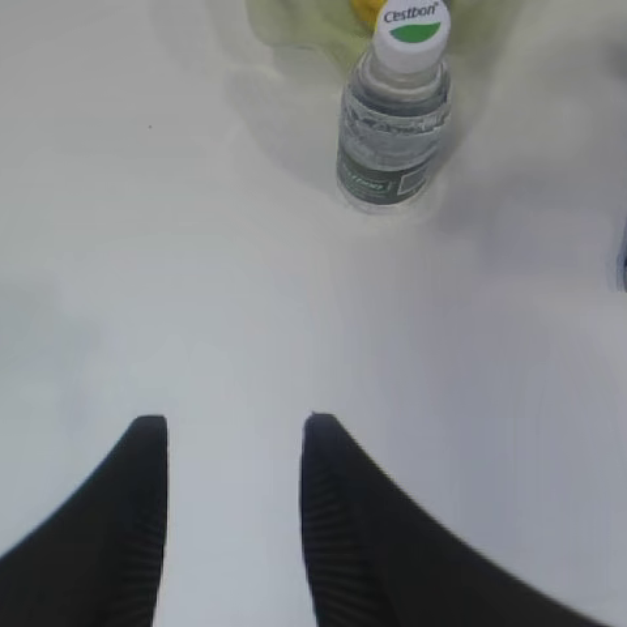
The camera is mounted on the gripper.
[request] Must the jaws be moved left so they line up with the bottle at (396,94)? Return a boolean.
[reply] false
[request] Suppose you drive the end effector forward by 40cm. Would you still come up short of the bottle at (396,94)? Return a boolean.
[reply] false
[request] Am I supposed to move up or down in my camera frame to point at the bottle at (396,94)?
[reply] up
